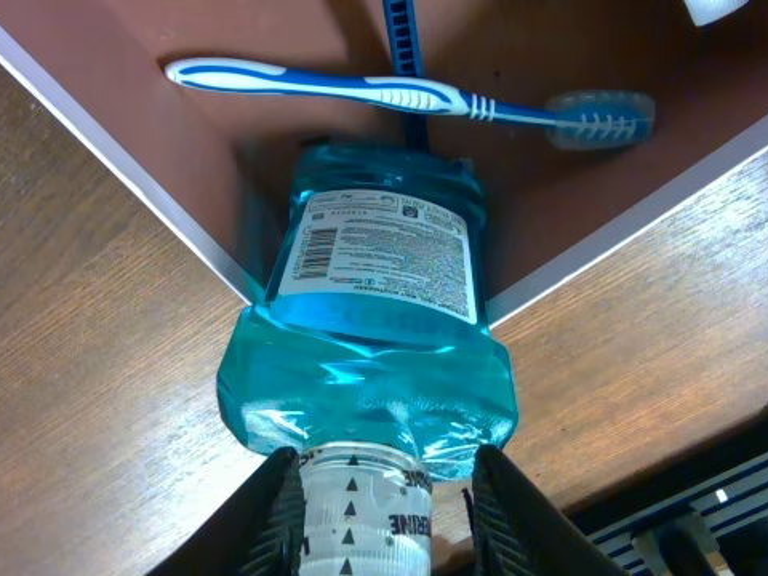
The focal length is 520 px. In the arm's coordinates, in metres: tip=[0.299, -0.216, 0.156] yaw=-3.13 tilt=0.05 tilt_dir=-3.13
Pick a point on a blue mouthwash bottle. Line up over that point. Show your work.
Blue mouthwash bottle: pixel (367, 304)
Where the gripper would land: (380, 355)
Gap right in the image ~ -0.003 m
Gap up in the image ~ 0.008 m
Image right, in the arm's axes = (cos(yaw), sin(yaw)) = (cos(-3.13), sin(-3.13)) = (-1.000, -0.012)
Image up, in the arm's axes = (-sin(yaw), cos(yaw)) = (0.012, -1.000)
Move = gap right * image right + gap up * image up = -0.003 * (-1.000, -0.012) + 0.008 * (0.012, -1.000) = (0.003, -0.008) m
New position = tip + move = (0.299, -0.216) + (0.003, -0.008) = (0.302, -0.224) m
Distance to move = sqrt(0.003**2 + (-0.008)**2) = 0.009 m
Lined up to begin with (within 0.02 m)? 0.009 < 0.02, so yes
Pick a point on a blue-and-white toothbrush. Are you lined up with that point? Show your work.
Blue-and-white toothbrush: pixel (405, 96)
Where the gripper would land: (380, 355)
Gap right in the image ~ 0.013 m
Gap up in the image ~ 0.051 m
Image right, in the arm's axes = (cos(yaw), sin(yaw)) = (cos(-3.13), sin(-3.13)) = (-1.000, -0.012)
Image up, in the arm's axes = (-sin(yaw), cos(yaw)) = (0.012, -1.000)
Move = gap right * image right + gap up * image up = 0.013 * (-1.000, -0.012) + 0.051 * (0.012, -1.000) = (-0.012, -0.051) m
New position = tip + move = (0.299, -0.216) + (-0.012, -0.051) = (0.287, -0.267) m
Distance to move = sqrt((-0.012)**2 + (-0.051)**2) = 0.052 m
Lined up (within 0.02 m)? 0.052 >= 0.02, so no
